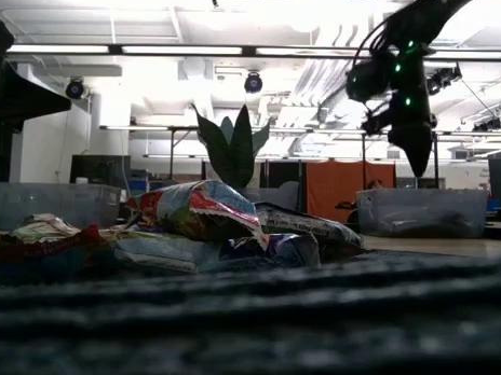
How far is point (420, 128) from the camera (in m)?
0.539
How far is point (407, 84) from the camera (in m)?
0.590
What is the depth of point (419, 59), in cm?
58.3
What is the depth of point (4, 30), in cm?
40.8
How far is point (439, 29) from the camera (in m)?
0.587
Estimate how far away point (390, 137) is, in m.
0.566
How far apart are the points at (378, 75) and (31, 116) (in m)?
0.556
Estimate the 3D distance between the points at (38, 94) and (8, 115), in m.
0.046
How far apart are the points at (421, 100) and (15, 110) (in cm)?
59.4
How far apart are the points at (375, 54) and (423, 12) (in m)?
0.091
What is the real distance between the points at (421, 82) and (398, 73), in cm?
3.9
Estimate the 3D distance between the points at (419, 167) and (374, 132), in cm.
9.8
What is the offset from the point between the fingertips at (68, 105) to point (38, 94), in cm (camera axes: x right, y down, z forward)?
-2.5, -0.8, -1.8
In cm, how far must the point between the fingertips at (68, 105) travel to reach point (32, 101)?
3.7
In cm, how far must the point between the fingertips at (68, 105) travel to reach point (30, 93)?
3.9
